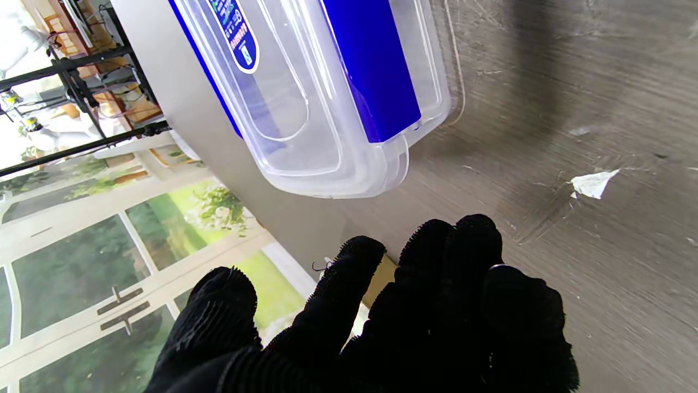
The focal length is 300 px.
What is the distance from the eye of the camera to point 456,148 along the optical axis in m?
0.170

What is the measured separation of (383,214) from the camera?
0.260 meters

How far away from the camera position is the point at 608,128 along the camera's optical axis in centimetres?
11.3

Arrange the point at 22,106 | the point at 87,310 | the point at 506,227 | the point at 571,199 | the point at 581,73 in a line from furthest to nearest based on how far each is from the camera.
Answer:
the point at 22,106 > the point at 87,310 > the point at 506,227 > the point at 571,199 > the point at 581,73

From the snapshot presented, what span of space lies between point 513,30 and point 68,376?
1.929ft

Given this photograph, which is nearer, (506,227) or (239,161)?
(506,227)

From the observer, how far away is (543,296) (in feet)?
0.293

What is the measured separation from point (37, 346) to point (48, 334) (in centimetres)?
2.0

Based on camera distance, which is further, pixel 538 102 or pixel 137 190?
pixel 137 190

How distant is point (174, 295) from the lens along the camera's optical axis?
0.502 m

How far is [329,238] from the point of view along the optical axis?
1.250 ft

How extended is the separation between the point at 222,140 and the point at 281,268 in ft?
0.842

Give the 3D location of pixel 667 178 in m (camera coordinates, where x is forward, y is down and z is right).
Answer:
(0.106, -0.011, 0.119)

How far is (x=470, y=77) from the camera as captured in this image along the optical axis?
143 millimetres

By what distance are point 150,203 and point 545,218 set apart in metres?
0.764

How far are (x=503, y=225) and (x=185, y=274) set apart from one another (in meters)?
0.533

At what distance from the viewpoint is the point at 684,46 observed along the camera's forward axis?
0.088m

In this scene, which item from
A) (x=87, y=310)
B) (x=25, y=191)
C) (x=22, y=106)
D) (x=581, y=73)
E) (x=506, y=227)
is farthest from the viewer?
(x=22, y=106)

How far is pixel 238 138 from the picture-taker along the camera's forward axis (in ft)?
1.499

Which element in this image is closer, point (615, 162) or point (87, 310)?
point (615, 162)

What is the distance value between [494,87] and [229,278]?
0.139 metres

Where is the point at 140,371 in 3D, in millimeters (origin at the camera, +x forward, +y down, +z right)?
(402, 222, -273)

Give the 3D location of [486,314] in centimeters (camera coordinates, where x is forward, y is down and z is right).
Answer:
(9.2, 3.3, 4.5)
